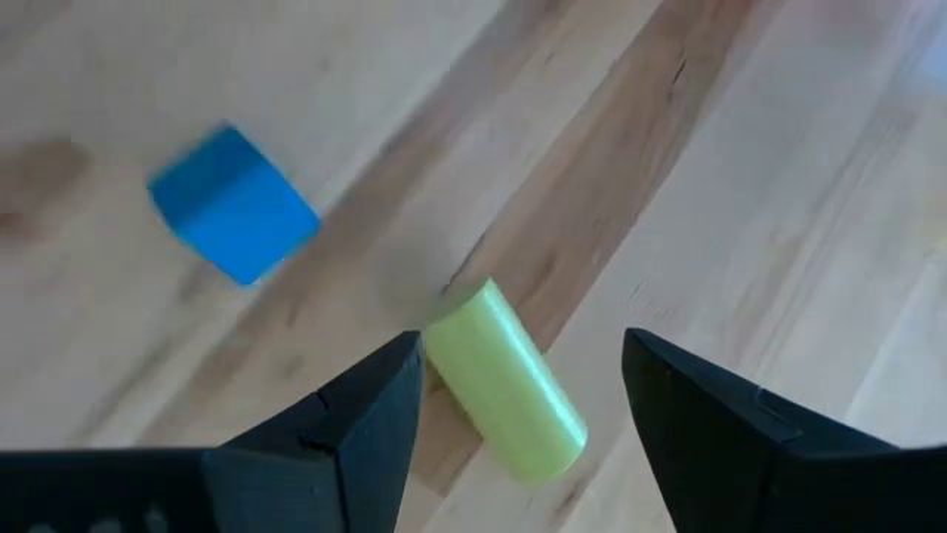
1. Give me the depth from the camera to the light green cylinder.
Around 5.6 inches.
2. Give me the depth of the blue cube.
Around 5.0 inches.
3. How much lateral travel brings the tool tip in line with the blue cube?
Left 3.0 inches.
